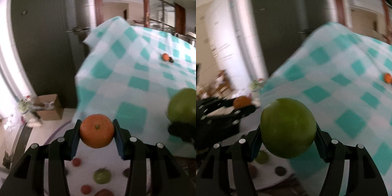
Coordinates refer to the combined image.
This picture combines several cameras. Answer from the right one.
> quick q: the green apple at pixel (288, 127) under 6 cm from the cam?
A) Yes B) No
B) No
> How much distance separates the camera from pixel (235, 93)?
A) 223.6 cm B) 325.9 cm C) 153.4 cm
C) 153.4 cm
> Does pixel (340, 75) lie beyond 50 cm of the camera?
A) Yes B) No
B) No
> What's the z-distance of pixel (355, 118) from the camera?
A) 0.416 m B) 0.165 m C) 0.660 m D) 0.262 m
B) 0.165 m
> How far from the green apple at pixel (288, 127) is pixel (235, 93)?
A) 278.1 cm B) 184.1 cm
B) 184.1 cm
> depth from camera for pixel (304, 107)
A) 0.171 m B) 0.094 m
B) 0.094 m
